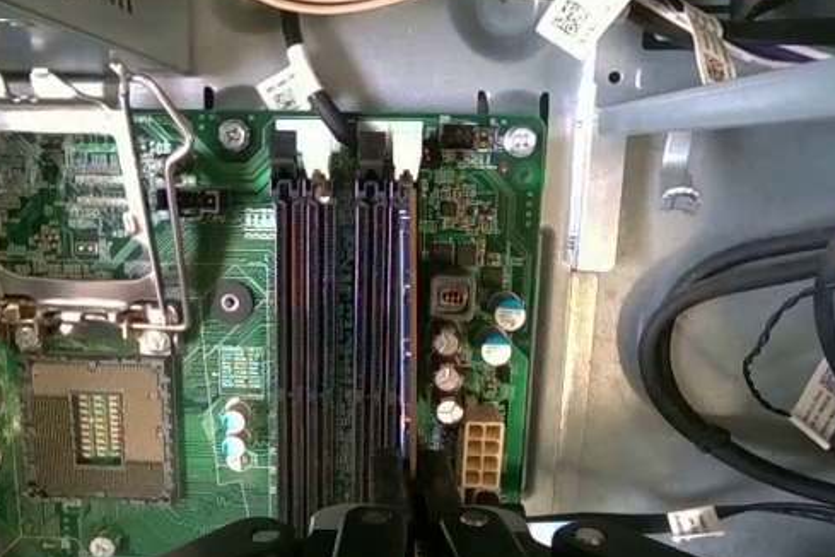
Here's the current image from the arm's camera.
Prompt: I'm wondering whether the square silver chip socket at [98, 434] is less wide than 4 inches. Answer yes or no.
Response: yes

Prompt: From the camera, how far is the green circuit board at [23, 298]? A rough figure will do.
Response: 7 inches

